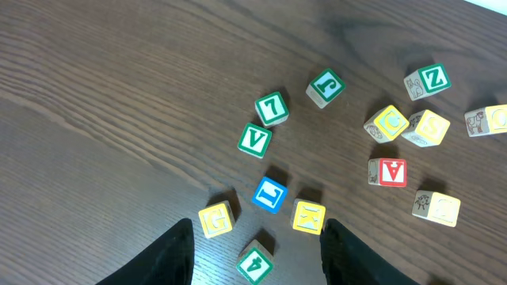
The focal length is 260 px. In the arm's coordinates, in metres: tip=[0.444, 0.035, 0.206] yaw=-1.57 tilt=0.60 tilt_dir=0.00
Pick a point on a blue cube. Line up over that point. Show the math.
Blue cube: pixel (268, 198)
Where the gripper would land: (254, 198)
Error right in the image: about 0.015 m
Error up in the image: about 0.001 m
Image right, in the arm's axes = (cos(yaw), sin(yaw)) = (cos(-1.57), sin(-1.57)) = (0.001, -1.000)
Image up, in the arm's axes = (-sin(yaw), cos(yaw)) = (1.000, 0.001)
Move = error right * image right + error up * image up = 0.015 * (0.001, -1.000) + 0.001 * (1.000, 0.001) = (0.001, -0.015) m
Target = tip + move = (0.444, 0.035) + (0.001, -0.015) = (0.445, 0.020) m
Distance to move = sqrt(0.001^2 + (-0.015)^2) = 0.015 m
Lined up already (within 0.02 m)? 0.015 < 0.02, so yes
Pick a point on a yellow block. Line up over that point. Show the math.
Yellow block: pixel (433, 125)
Where the gripper would land: (254, 198)
Error right in the image: about 0.195 m
Error up in the image: about 0.080 m
Image right, in the arm's axes = (cos(yaw), sin(yaw)) = (cos(-1.57), sin(-1.57)) = (0.001, -1.000)
Image up, in the arm's axes = (-sin(yaw), cos(yaw)) = (1.000, 0.001)
Move = error right * image right + error up * image up = 0.195 * (0.001, -1.000) + 0.080 * (1.000, 0.001) = (0.080, -0.195) m
Target = tip + move = (0.444, 0.035) + (0.080, -0.195) = (0.524, -0.160) m
Distance to move = sqrt(0.080^2 + (-0.195)^2) = 0.211 m
Lined up already (within 0.02 m)? 0.211 >= 0.02, so no
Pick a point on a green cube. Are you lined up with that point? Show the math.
Green cube: pixel (272, 109)
Where the gripper would land: (254, 198)
Error right in the image: about 0.019 m
Error up in the image: about 0.097 m
Image right, in the arm's axes = (cos(yaw), sin(yaw)) = (cos(-1.57), sin(-1.57)) = (0.001, -1.000)
Image up, in the arm's axes = (-sin(yaw), cos(yaw)) = (1.000, 0.001)
Move = error right * image right + error up * image up = 0.019 * (0.001, -1.000) + 0.097 * (1.000, 0.001) = (0.097, -0.019) m
Target = tip + move = (0.444, 0.035) + (0.097, -0.019) = (0.541, 0.016) m
Distance to move = sqrt(0.097^2 + (-0.019)^2) = 0.099 m
Lined up (within 0.02 m)? 0.099 >= 0.02, so no
